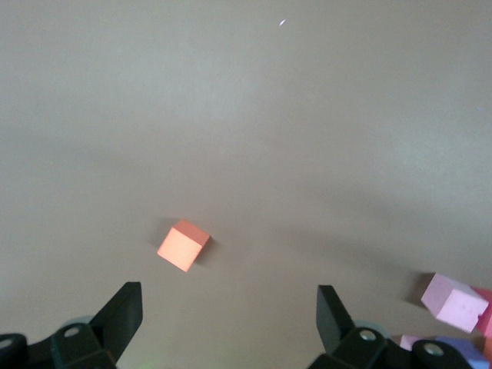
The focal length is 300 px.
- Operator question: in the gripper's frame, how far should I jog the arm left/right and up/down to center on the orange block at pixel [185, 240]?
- 10.0cm left; 6.0cm down
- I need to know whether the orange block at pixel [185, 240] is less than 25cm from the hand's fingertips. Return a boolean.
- false
